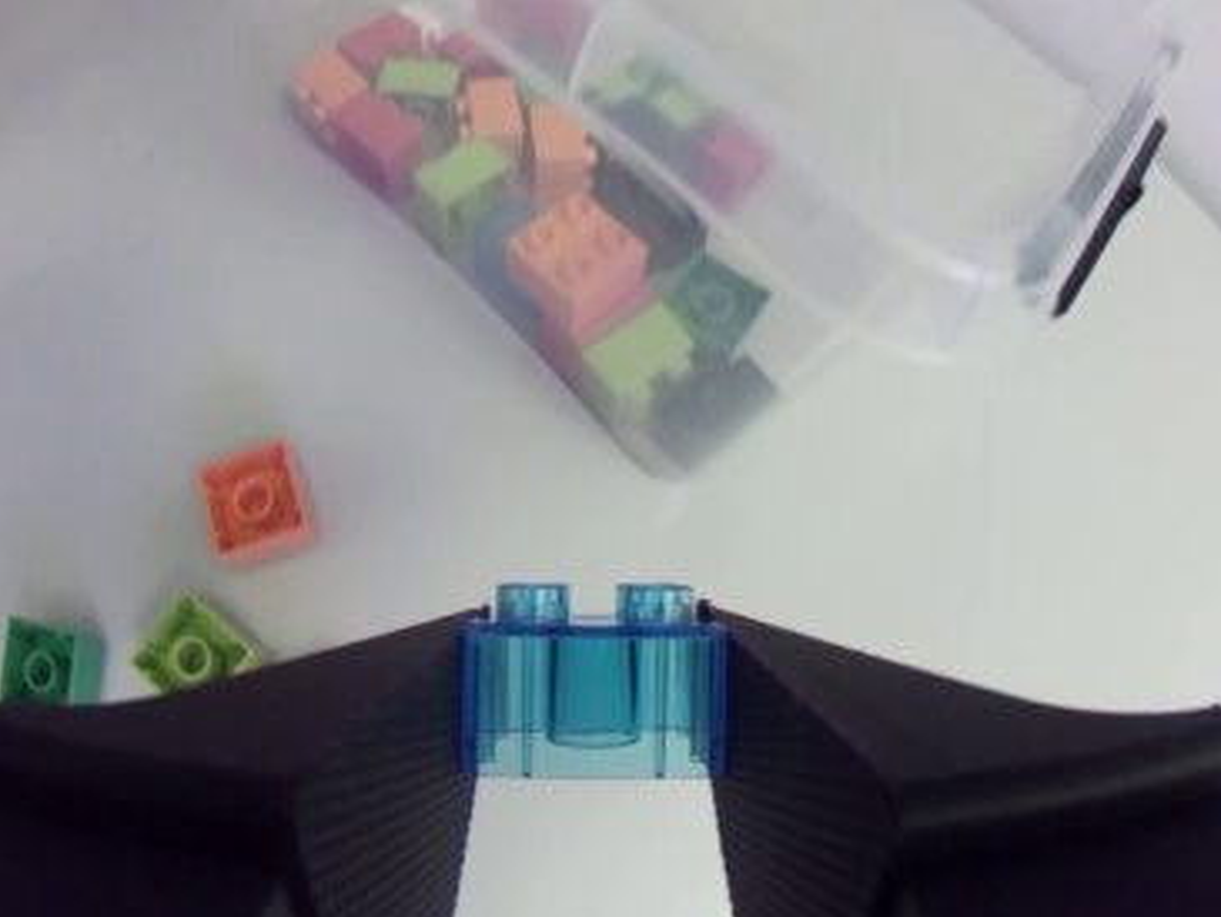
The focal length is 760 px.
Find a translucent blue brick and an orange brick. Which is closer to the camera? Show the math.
Translucent blue brick: pixel (593, 687), depth ≈ 8.7 cm
Orange brick: pixel (573, 259), depth ≈ 19.3 cm
Depths: 8.7 < 19.3
Answer: translucent blue brick
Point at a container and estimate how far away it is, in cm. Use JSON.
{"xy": [744, 98], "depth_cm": 9.2}
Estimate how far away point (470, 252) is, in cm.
25.0
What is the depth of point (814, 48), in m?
0.323
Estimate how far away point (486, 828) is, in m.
0.211
